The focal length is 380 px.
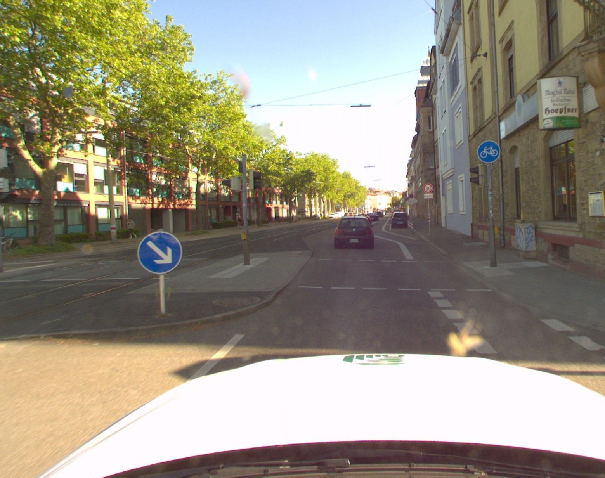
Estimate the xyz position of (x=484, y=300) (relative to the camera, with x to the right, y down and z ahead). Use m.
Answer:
(3.18, 1.06, 6.16)

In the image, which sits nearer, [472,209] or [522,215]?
[522,215]

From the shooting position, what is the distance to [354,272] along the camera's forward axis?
9.85 metres

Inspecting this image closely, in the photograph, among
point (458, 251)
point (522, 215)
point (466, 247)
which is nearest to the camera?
point (522, 215)

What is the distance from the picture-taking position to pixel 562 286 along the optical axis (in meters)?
6.59

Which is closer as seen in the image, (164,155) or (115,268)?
(115,268)

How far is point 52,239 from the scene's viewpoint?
24.3 m

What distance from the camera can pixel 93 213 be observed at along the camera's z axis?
112ft

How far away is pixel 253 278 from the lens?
919 centimetres

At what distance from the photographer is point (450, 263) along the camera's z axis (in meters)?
10.9

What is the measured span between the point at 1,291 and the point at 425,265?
33.3 ft

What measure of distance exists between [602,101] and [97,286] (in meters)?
11.1

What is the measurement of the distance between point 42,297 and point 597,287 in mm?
10542

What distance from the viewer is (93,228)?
34.1 metres

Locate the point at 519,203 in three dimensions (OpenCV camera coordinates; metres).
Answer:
(7.46, -1.18, 11.80)

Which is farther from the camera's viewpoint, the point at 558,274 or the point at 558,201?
the point at 558,201

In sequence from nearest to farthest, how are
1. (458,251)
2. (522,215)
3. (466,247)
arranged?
(522,215) < (458,251) < (466,247)

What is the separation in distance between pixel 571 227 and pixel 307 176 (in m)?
60.1

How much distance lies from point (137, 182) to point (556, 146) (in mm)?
37763

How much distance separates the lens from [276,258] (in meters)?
12.9

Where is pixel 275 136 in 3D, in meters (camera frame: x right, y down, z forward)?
(-3.29, -13.85, 52.07)

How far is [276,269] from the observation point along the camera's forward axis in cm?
1066

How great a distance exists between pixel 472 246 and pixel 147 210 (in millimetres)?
34369
